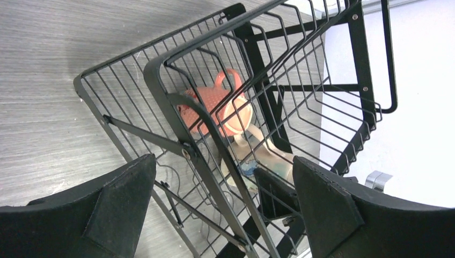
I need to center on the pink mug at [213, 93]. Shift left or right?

I'd say left.

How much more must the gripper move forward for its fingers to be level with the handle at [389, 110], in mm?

130 millimeters or so.

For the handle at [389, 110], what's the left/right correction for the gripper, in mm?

Roughly 214 millimeters to the right for the handle at [389, 110].

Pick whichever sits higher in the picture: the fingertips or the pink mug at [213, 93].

The pink mug at [213, 93] is higher in the picture.

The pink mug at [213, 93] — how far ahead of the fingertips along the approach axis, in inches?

7.3 inches forward.

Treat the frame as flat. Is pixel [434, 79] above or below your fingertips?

In the frame, pixel [434, 79] is above the fingertips.

